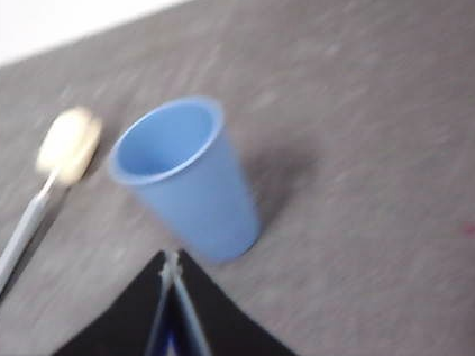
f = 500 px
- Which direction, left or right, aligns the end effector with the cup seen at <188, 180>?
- Right.
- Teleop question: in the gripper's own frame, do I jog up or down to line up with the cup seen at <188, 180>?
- Down.
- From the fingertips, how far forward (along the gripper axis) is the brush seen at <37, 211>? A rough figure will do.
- 15 inches.
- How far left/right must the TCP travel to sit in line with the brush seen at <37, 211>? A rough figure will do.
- 6 inches left.
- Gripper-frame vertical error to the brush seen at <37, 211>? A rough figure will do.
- 7 inches down.
